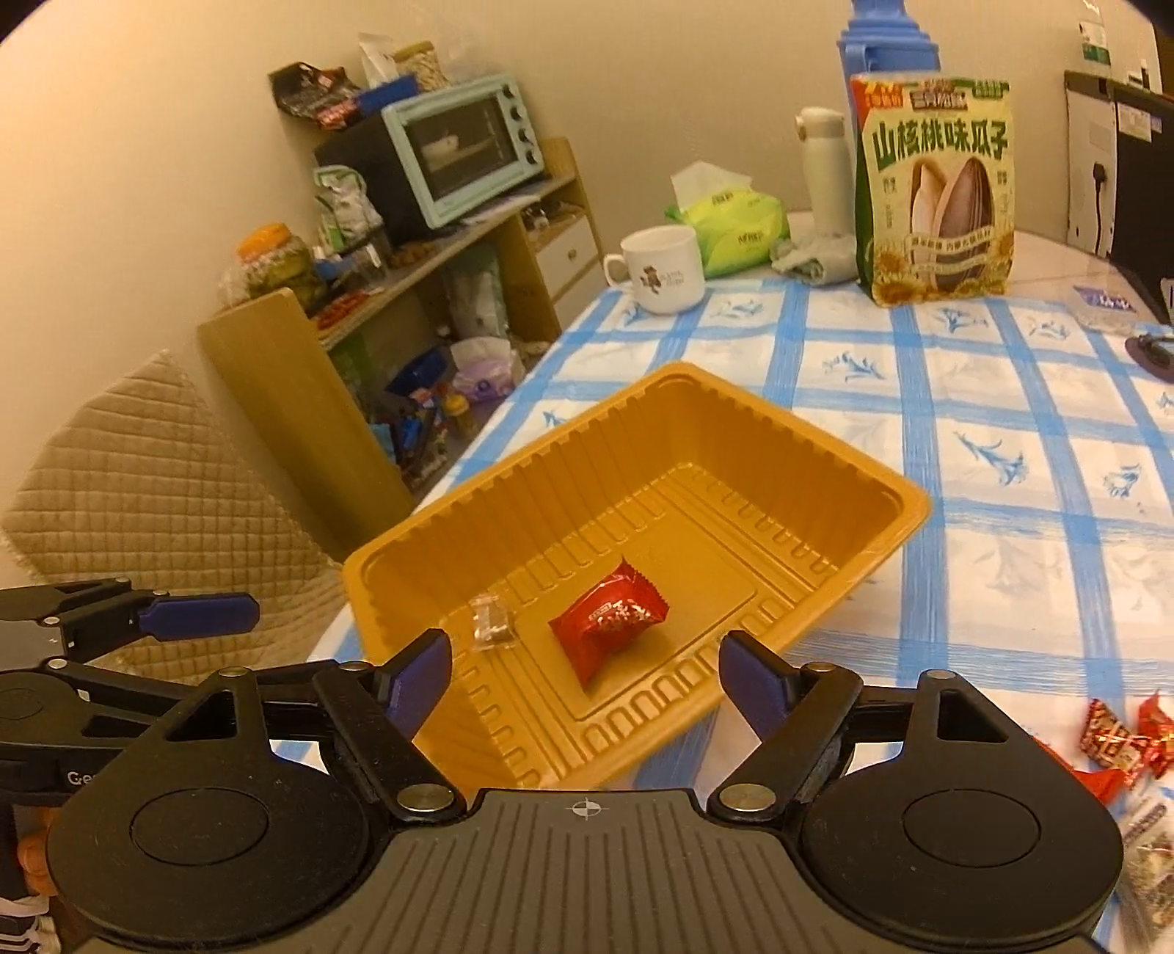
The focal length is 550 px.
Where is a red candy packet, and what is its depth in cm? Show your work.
Pixel: (621, 604)
Opposite edges: (566, 655), (651, 584)
Size in pixels = sqrt((651 - 566)^2 + (655 - 584)^2) = 111 px
Actual size ≈ 5.9 cm
Depth = focal length * actual size / size in pixels = 550 * 5.9 / 111 = 29.2 cm
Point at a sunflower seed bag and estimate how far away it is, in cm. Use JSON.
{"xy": [935, 144], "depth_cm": 35.0}
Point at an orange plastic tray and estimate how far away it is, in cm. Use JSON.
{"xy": [752, 518], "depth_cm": 34.0}
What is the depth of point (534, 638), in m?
0.323
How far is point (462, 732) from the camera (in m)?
0.260
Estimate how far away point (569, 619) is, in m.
0.290
